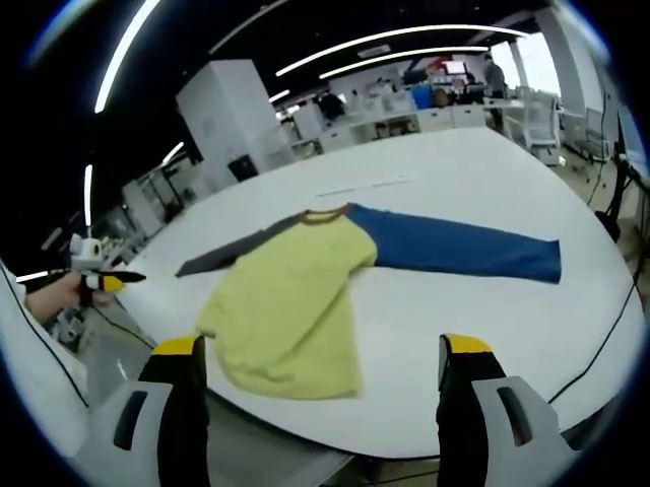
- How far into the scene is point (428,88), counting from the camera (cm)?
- 167.3 centimetres
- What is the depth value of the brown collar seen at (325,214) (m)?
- 0.524 metres
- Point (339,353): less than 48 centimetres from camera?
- yes
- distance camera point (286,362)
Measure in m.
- 0.234 metres
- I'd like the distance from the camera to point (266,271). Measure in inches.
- 16.2 inches
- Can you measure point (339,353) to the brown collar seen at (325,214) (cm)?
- 35.8 centimetres
